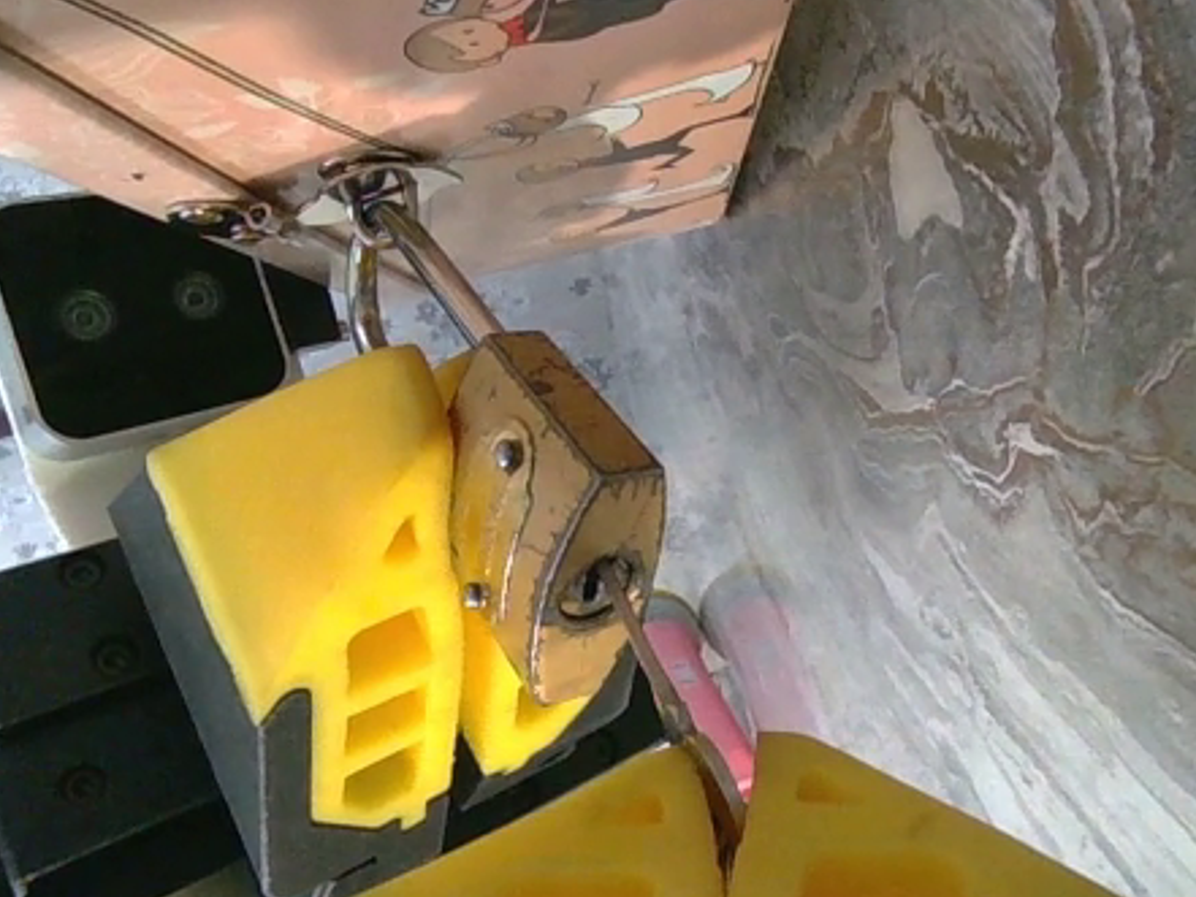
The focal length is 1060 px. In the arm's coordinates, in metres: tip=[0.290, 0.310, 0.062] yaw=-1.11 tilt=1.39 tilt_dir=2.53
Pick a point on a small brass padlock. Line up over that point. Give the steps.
Small brass padlock: pixel (551, 497)
Going straight down, the gripper lands at: (1185, 693)
Error right in the image ≈ -0.028 m
Error up in the image ≈ 0.012 m
Image right, in the arm's axes = (cos(yaw), sin(yaw)) = (cos(-1.11), sin(-1.11)) = (0.445, -0.896)
Image up, in the arm's axes = (-sin(yaw), cos(yaw)) = (0.896, 0.445)
Move = error right × image right + error up × image up = -0.028 × (0.445, -0.896) + 0.012 × (0.896, 0.445) = (-0.002, 0.030) m
New position = tip + move = (0.290, 0.310) + (-0.002, 0.030) = (0.288, 0.340) m
Length of the move = √((-0.002)² + 0.030²) = 0.030 m
Already lined up (within 0.02 m)? 0.030 ≥ 0.02, so no
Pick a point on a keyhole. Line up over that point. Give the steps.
Keyhole: pixel (587, 586)
Going straight down, the gripper lands at: (1185, 693)
Error right in the image ≈ -0.022 m
Error up in the image ≈ 0.002 m
Image right, in the arm's axes = (cos(yaw), sin(yaw)) = (cos(-1.11), sin(-1.11)) = (0.445, -0.896)
Image up, in the arm's axes = (-sin(yaw), cos(yaw)) = (0.896, 0.445)
Move = error right × image right + error up × image up = -0.022 × (0.445, -0.896) + 0.002 × (0.896, 0.445) = (-0.008, 0.021) m
New position = tip + move = (0.290, 0.310) + (-0.008, 0.021) = (0.282, 0.331) m
Length of the move = √((-0.008)² + 0.021²) = 0.022 m
Already lined up (within 0.02 m)? 0.022 ≥ 0.02, so no
